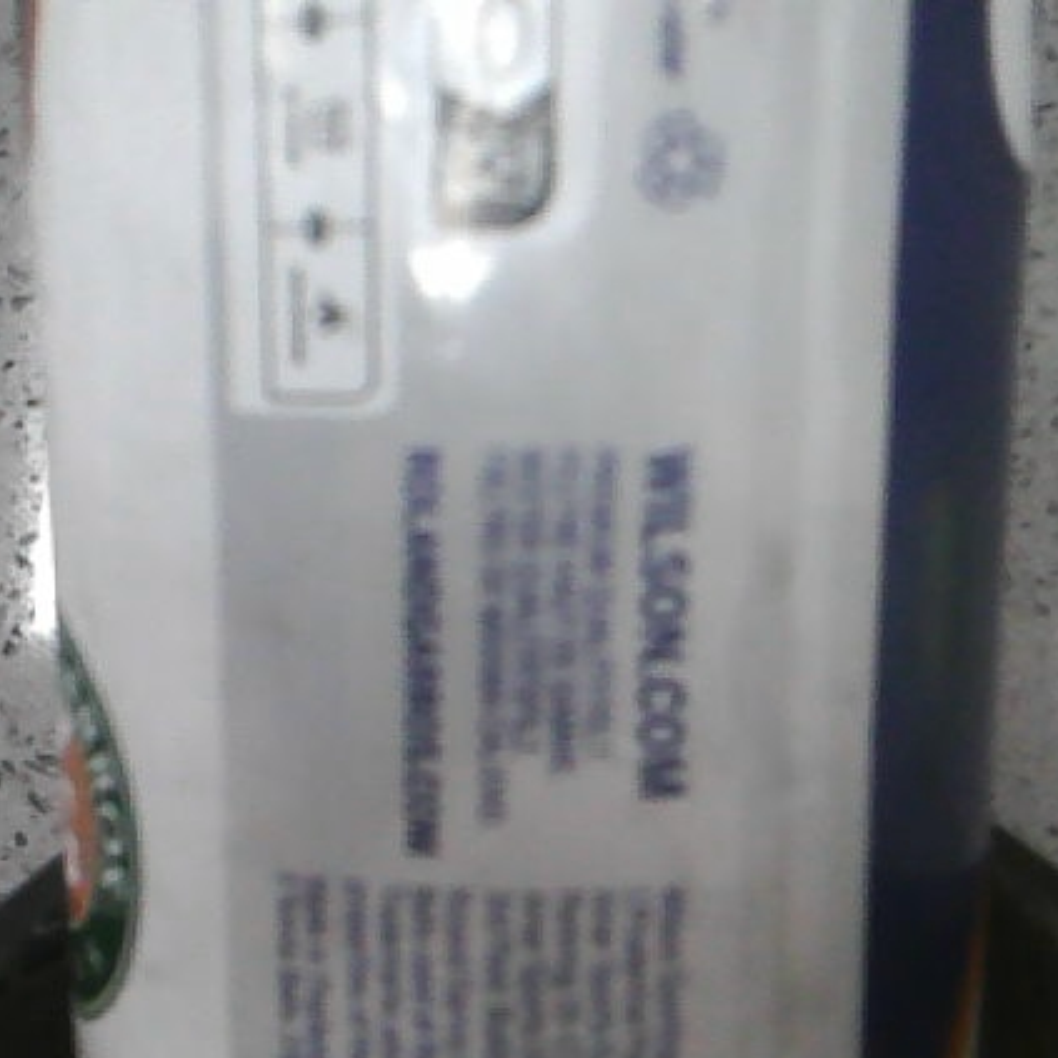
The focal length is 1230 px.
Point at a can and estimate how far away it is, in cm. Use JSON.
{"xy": [529, 361], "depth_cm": 6.5}
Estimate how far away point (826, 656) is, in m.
0.070
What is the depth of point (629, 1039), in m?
0.070
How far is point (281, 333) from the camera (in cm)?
6.5
